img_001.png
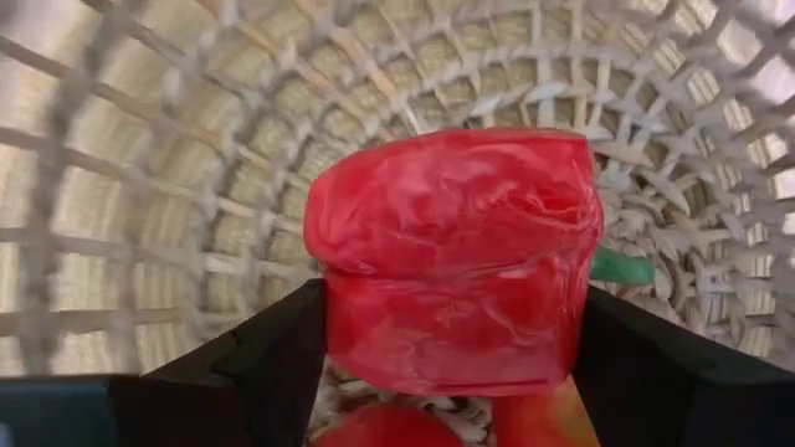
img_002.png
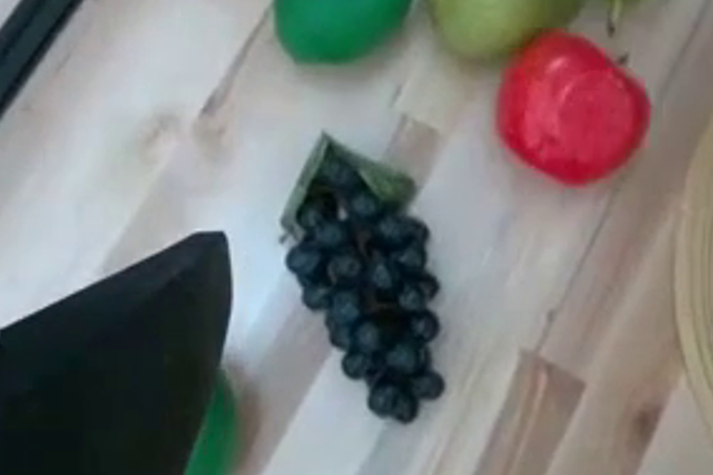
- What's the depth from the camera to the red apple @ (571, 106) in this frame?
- 16.0 inches
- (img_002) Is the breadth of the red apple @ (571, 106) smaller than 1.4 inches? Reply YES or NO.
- NO
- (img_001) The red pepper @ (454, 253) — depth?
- 3.5 inches
